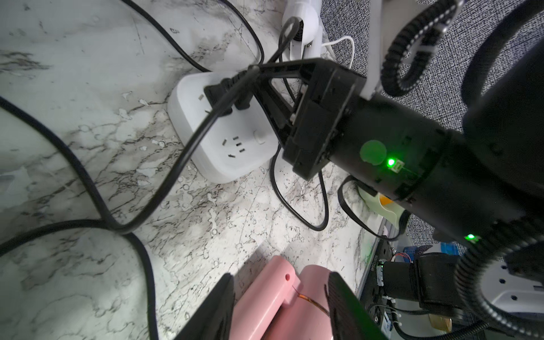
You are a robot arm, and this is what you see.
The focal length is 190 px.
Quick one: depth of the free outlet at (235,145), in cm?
roughly 18.0 cm
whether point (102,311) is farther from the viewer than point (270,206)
no
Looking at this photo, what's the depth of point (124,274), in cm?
roughly 12.8 cm
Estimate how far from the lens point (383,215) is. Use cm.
roughly 38.8 cm
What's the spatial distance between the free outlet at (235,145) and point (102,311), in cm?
roughly 14.0 cm
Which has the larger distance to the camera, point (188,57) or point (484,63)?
point (188,57)
